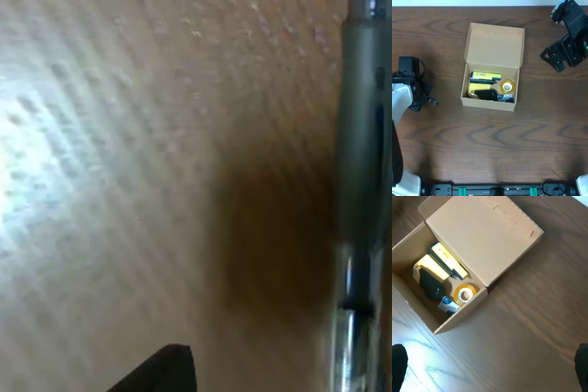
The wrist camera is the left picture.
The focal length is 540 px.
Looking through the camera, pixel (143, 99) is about 4 inches away.
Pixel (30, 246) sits 4 inches from the camera.
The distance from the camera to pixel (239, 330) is 5 inches.
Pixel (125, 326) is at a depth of 5 inches.
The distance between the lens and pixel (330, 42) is 4 inches.
